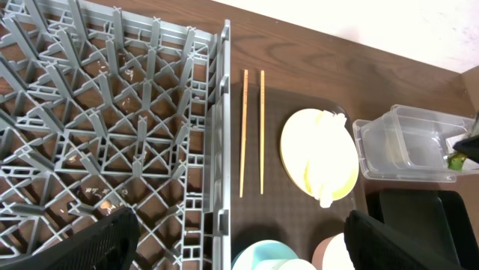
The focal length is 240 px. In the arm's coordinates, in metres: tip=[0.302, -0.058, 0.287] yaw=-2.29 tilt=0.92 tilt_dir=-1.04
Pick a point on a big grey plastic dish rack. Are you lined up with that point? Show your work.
Big grey plastic dish rack: pixel (35, 88)
Where the gripper would land if lowered vertically: (162, 232)
Error right in the picture ≈ -0.195 m
Error up in the picture ≈ 0.180 m
Picture right, in the arm's axes = (cos(yaw), sin(yaw)) = (cos(-2.29), sin(-2.29)) = (-0.659, -0.752)
Picture up, in the arm's axes = (-sin(yaw), cos(yaw)) = (0.752, -0.659)
Move = error right · picture right + error up · picture up = -0.195 · (-0.659, -0.752) + 0.180 · (0.752, -0.659) = (0.264, 0.028) m
New position = tip + move = (0.302, -0.058) + (0.264, 0.028) = (0.566, -0.030) m
Length of the move = √(0.264² + 0.028²) = 0.265 m
Lined up (within 0.02 m)? 0.265 ≥ 0.02, so no
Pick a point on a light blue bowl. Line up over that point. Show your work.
Light blue bowl: pixel (268, 250)
Where the gripper would land if lowered vertically: (162, 232)
Error right in the picture ≈ 0.146 m
Error up in the picture ≈ -0.022 m
Picture right, in the arm's axes = (cos(yaw), sin(yaw)) = (cos(-2.29), sin(-2.29)) = (-0.659, -0.752)
Picture up, in the arm's axes = (-sin(yaw), cos(yaw)) = (0.752, -0.659)
Move = error right · picture right + error up · picture up = 0.146 · (-0.659, -0.752) + (-0.022) · (0.752, -0.659) = (-0.113, -0.095) m
New position = tip + move = (0.302, -0.058) + (-0.113, -0.095) = (0.189, -0.153) m
Length of the move = √((-0.113)² + (-0.095)²) = 0.148 m
Lined up to begin with (within 0.02 m)? 0.148 ≥ 0.02, so no
